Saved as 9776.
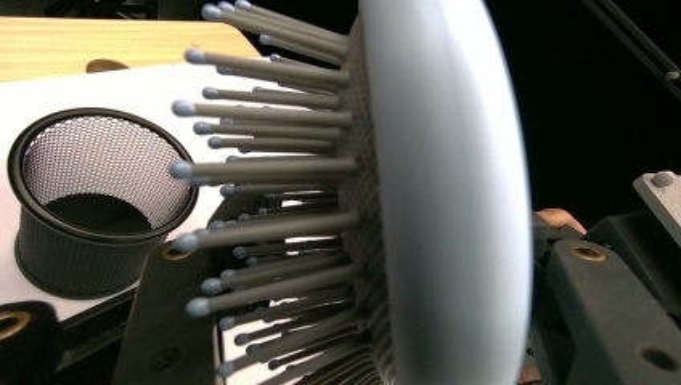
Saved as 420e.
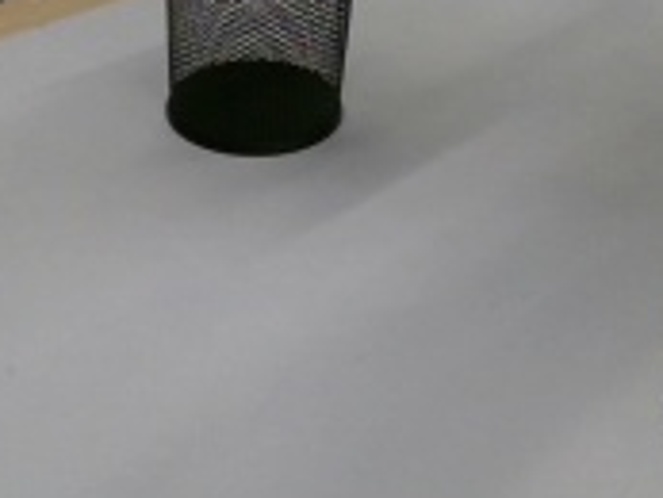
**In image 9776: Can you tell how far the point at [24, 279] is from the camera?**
0.22 metres

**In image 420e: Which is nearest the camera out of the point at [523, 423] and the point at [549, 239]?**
the point at [523, 423]

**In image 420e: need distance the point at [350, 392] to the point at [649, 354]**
0.10 metres

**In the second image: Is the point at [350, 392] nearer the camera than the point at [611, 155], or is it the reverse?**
the point at [350, 392]

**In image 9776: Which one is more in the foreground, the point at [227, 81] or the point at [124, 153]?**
the point at [124, 153]

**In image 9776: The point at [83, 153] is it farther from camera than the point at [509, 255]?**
yes

